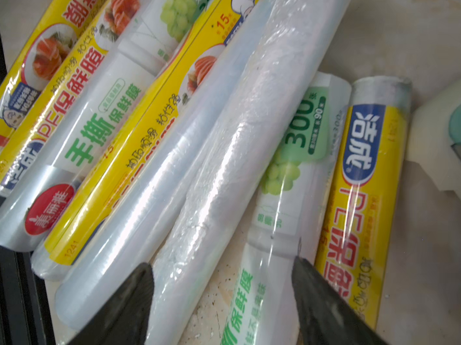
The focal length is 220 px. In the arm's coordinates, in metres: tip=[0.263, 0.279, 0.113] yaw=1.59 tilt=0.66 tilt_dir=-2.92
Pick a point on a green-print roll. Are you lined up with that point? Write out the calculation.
Green-print roll: pixel (295, 170)
Where the gripper would land if lowered straight down: (240, 231)
Error right in the image: about 0.042 m
Error up in the image: about 0.045 m
Image right, in the arm's axes = (cos(yaw), sin(yaw)) = (cos(1.59), sin(1.59)) = (-0.019, 1.000)
Image up, in the arm's axes = (-sin(yaw), cos(yaw)) = (-1.000, -0.019)
Move = error right * image right + error up * image up = 0.042 * (-0.019, 1.000) + 0.045 * (-1.000, -0.019) = (-0.046, 0.041) m
Goal = tip + move = (0.263, 0.279) + (-0.046, 0.041) = (0.217, 0.320) m
Length of the move = sqrt((-0.046)^2 + 0.041^2) = 0.062 m
Lined up (within 0.02 m)? 0.062 >= 0.02, so no
